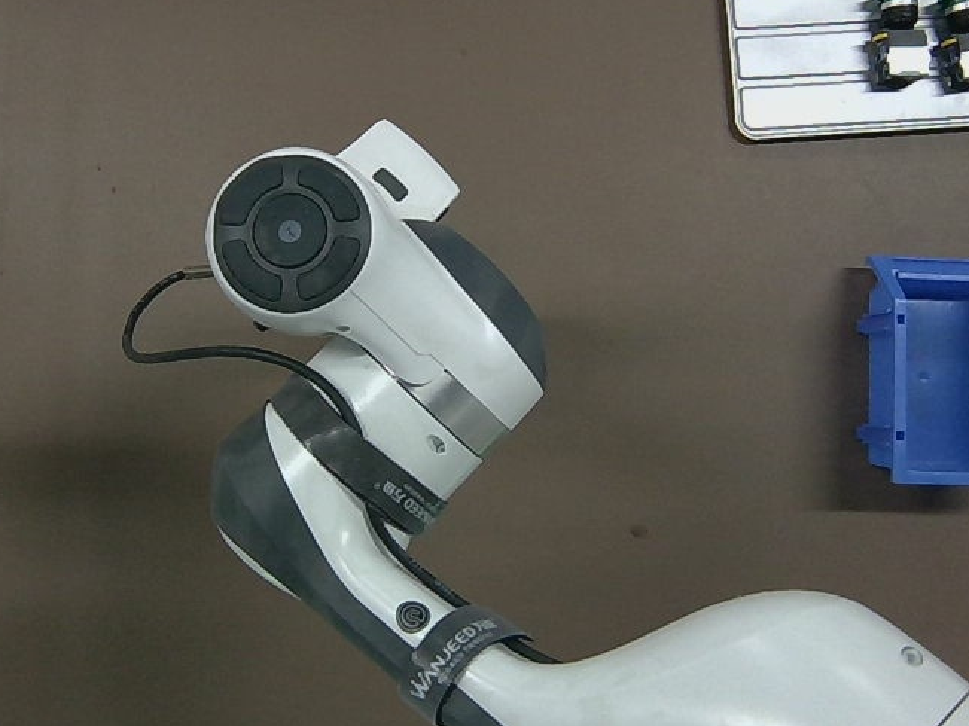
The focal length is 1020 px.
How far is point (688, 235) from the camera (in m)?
0.857
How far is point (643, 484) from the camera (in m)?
0.843
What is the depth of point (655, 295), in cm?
85.3
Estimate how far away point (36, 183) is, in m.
0.852
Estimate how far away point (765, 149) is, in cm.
86.8
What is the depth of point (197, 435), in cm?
84.2
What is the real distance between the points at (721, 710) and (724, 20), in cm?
66.0
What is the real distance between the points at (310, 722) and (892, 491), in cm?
51.0
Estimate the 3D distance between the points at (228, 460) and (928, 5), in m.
0.719
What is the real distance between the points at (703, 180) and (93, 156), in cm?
51.6
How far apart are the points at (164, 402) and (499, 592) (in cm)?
31.8
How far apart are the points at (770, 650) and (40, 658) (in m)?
0.655
